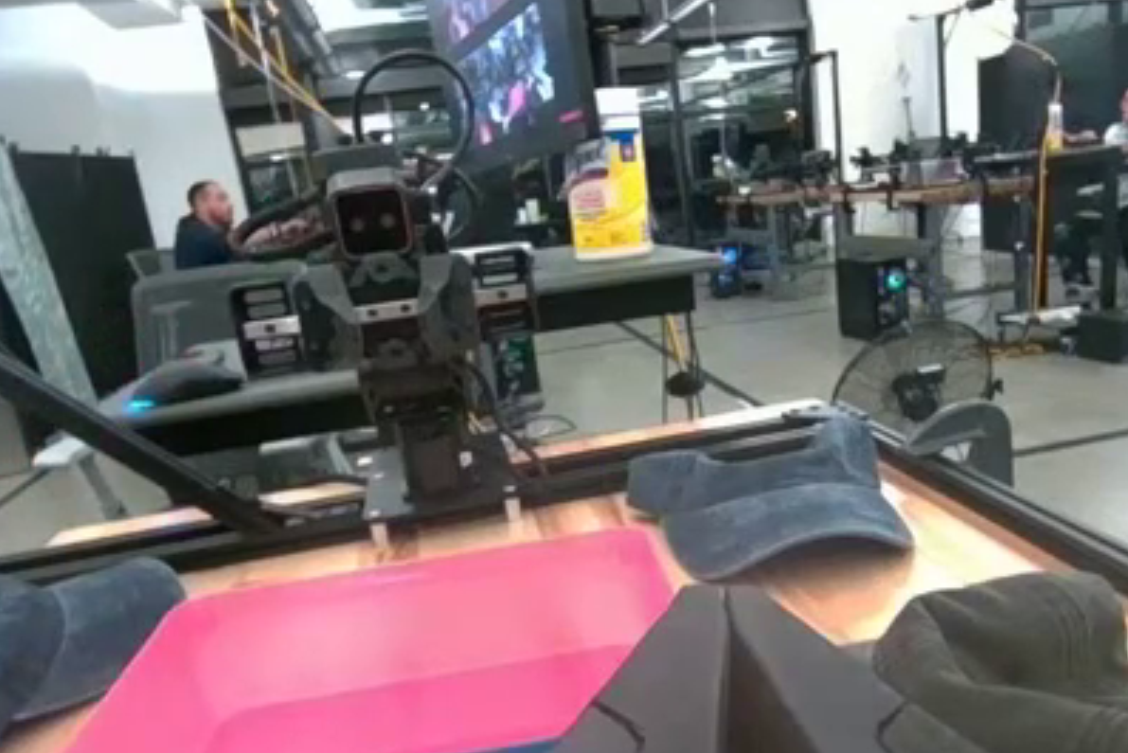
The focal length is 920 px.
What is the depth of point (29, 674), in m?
0.515
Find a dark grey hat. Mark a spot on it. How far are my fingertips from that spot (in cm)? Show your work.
Where the fingertips would meet: at (727, 624), depth: about 10.9 cm
Dark grey hat: at (754, 507), depth: about 61.7 cm
Ahead = object depth - fingertip depth = 61.7 - 10.9 = 50.8 cm
Right of the fingertips: about 6.7 cm
Down from the fingertips: about 0.8 cm
Total distance = sqrt(ahead^2 + right^2 + down^2) = sqrt(50.8^2 + 6.7^2 + 0.8^2) = 51.2 cm
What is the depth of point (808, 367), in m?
3.732
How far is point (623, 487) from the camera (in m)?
0.792
